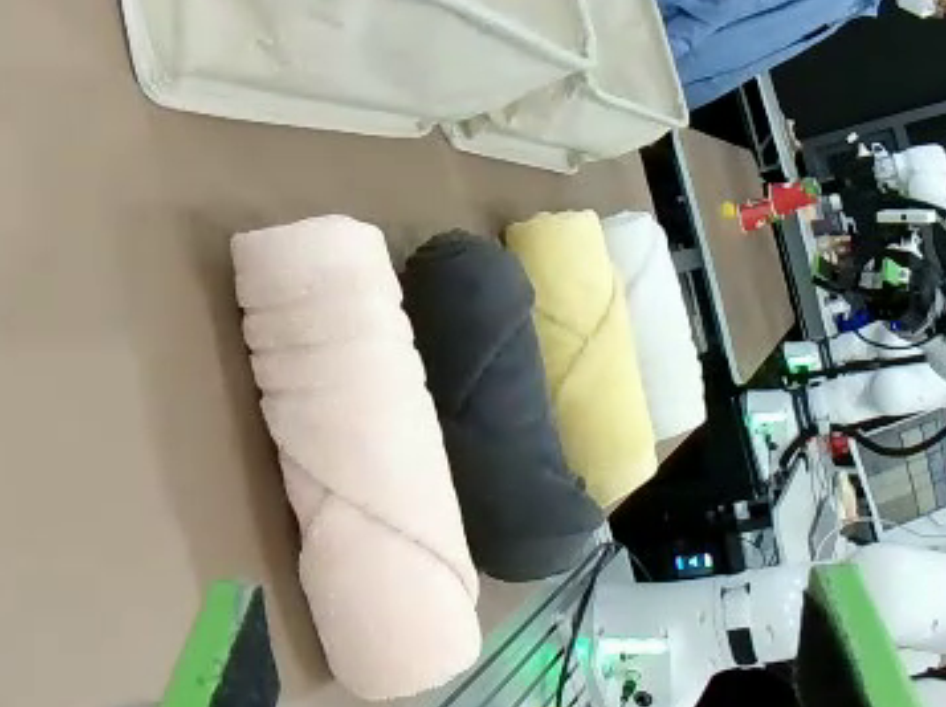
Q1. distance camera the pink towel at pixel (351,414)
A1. The camera is 40.1 cm from the pink towel at pixel (351,414).

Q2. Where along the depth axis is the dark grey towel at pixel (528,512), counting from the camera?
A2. Looks like 54.0 cm.

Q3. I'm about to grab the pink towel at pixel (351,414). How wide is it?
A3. It measures about 7.1 cm.

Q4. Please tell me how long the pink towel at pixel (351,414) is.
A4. 20.9 cm.

